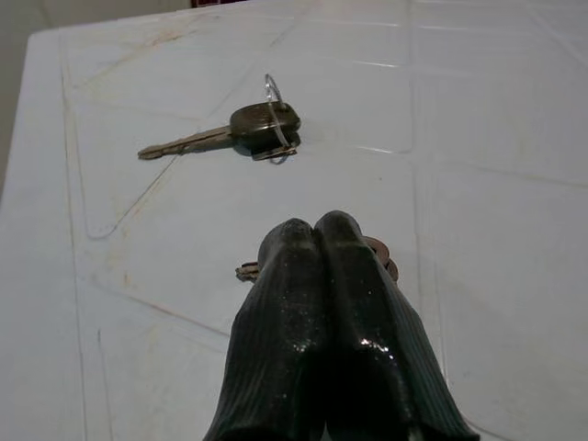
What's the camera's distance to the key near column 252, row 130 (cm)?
Roughly 17.2 centimetres.

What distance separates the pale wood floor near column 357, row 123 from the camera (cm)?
I can't see the pale wood floor here.

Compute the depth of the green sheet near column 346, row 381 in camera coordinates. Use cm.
I can't spot any green sheet.

